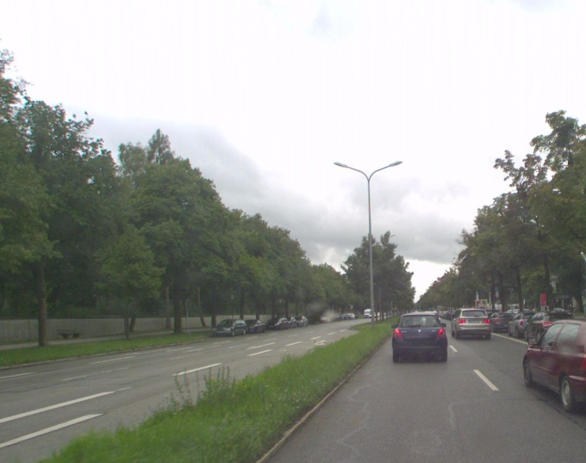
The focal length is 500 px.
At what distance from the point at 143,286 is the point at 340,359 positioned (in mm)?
26419

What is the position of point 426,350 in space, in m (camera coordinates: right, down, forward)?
(3.73, 3.25, 13.27)

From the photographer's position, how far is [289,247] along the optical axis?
73.3 m

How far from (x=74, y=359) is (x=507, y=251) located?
24.7m

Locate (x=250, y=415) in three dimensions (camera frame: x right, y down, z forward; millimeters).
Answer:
(-446, 2020, 5573)

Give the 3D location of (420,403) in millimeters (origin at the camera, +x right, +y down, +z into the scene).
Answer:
(2019, 2699, 7478)

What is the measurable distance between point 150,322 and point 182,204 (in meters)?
24.0

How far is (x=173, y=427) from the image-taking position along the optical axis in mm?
4831

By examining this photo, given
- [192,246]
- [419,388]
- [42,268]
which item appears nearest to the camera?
[419,388]

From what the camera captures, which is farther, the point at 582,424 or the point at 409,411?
the point at 409,411

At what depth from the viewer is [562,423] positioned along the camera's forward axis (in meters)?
5.59

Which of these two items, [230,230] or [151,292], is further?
[230,230]

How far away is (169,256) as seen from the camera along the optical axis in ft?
132

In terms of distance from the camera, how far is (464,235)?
4501 centimetres

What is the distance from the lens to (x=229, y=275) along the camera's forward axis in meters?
44.5

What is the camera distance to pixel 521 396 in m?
7.65

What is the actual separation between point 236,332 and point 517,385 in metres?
37.6

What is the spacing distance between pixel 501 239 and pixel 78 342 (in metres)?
29.5

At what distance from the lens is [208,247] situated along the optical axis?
47.1 metres

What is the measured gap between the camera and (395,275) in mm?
51332

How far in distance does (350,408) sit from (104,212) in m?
23.5

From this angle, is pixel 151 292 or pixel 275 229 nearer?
pixel 151 292

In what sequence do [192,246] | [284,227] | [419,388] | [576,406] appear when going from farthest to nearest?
1. [284,227]
2. [192,246]
3. [419,388]
4. [576,406]
